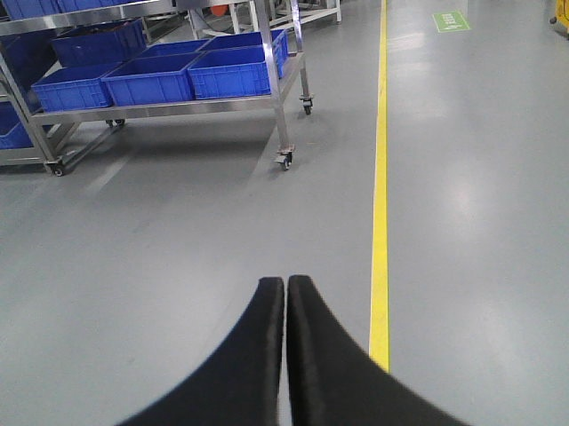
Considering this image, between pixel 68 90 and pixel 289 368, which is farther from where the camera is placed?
pixel 68 90

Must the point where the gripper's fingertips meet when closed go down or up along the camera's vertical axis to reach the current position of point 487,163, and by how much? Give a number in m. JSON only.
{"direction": "up", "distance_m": 0.191}

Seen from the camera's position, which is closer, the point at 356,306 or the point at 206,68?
the point at 356,306

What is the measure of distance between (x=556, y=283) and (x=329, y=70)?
2.598 meters

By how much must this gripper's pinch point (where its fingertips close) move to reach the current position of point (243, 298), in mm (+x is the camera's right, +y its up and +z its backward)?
(-143, -324, -1431)

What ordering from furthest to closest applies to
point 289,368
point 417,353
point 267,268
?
point 267,268 > point 417,353 > point 289,368

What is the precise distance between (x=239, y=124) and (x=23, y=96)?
1241 mm

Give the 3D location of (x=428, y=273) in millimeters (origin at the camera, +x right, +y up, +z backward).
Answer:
(499, -259, -1516)

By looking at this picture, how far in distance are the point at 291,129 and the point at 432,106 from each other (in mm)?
868

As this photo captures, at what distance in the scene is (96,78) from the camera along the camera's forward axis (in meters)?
2.310

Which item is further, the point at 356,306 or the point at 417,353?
the point at 356,306

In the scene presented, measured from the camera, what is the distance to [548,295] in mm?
1362

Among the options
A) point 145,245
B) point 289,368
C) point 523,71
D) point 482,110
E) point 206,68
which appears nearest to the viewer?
point 289,368

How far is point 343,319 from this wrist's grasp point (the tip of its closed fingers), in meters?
1.348

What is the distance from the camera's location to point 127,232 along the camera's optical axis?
2.021m

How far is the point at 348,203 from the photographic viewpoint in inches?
76.48

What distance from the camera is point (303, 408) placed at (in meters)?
0.075

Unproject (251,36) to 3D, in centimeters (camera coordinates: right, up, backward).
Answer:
(-18.8, 93.9, -255.5)

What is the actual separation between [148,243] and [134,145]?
1180 millimetres

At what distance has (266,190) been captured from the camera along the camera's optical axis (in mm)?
2154

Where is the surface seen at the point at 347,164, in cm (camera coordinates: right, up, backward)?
(32.4, 17.3, -223.9)

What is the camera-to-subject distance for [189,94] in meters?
2.272

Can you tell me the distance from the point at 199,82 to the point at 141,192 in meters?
0.651

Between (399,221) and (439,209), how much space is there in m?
0.176

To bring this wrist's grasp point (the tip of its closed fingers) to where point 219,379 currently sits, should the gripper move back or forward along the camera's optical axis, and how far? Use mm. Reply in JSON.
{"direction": "back", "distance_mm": 50}

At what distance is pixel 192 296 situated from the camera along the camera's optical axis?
1600 mm

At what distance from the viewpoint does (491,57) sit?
3.245 m
